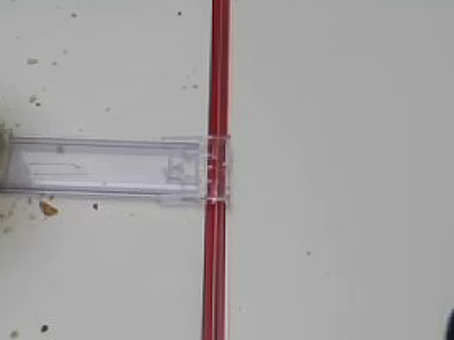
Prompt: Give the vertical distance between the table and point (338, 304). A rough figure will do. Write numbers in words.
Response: zero centimetres

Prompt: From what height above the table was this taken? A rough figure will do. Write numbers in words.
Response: thirty-four centimetres

